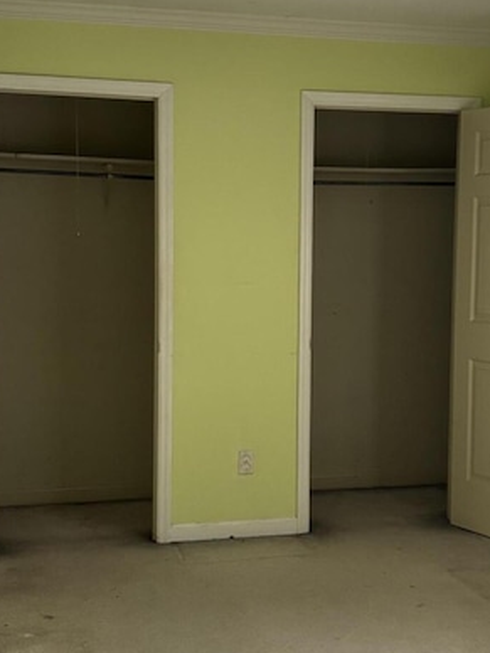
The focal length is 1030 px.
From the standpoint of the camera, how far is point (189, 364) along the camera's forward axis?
496cm

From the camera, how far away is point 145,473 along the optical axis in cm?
590

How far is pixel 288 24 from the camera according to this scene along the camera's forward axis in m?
4.84

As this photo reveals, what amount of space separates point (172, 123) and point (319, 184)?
1.31 m

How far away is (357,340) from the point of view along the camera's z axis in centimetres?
604

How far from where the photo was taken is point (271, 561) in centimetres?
472

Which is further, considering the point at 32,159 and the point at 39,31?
the point at 32,159

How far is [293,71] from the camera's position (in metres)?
4.93

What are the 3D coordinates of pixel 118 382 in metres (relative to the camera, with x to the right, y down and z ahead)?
(-0.70, 0.31, 5.83)

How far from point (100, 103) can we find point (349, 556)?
2.79 metres

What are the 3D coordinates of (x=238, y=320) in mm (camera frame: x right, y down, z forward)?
(-29, -29, 4993)

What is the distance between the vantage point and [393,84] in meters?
5.03

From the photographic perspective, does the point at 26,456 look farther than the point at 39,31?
Yes

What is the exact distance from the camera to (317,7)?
4559 mm

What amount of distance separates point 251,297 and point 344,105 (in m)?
1.04

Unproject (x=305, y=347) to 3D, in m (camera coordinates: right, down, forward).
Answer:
(0.30, 0.10, 5.07)

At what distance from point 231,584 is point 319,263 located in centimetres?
219

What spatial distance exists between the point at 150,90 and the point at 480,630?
277 cm

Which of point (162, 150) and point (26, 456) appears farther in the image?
point (26, 456)

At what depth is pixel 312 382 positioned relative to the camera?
6.02 meters

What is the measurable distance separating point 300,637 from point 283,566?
2.63 feet
